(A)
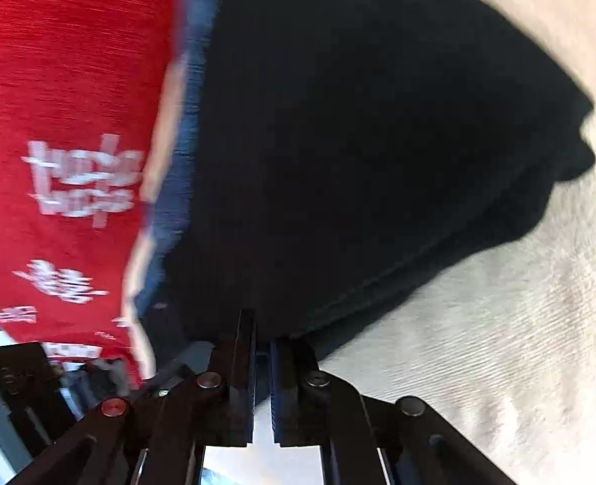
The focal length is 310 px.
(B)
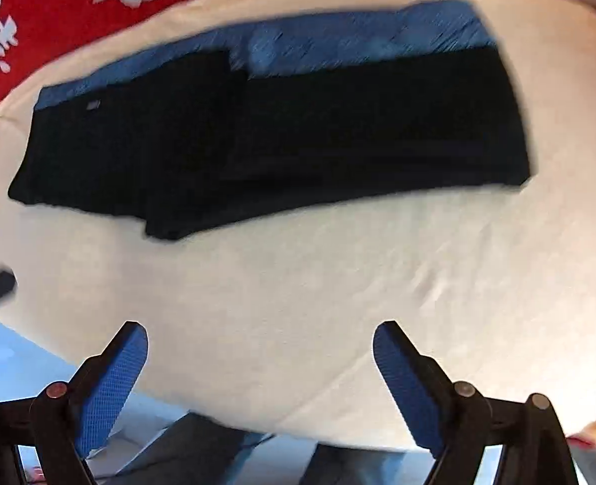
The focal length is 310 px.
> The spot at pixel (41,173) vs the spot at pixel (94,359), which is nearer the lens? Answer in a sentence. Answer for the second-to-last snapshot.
The closer one is the spot at pixel (41,173).
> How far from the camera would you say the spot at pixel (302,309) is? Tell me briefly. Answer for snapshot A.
Around 132mm.
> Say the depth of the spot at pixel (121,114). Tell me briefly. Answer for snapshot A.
Somewhere near 250mm.
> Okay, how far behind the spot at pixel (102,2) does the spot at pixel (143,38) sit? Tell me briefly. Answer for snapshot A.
Close to 48mm.
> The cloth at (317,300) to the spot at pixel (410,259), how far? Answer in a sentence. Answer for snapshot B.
That's roughly 79mm.
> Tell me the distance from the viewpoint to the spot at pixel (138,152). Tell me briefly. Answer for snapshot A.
Roughly 308mm.
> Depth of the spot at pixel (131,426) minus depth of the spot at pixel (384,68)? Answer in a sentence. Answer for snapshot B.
It's 655mm farther away.
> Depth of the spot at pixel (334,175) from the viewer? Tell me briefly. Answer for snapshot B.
Around 222mm.
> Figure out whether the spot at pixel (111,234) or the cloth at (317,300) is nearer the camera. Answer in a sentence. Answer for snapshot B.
The cloth at (317,300) is nearer the lens.
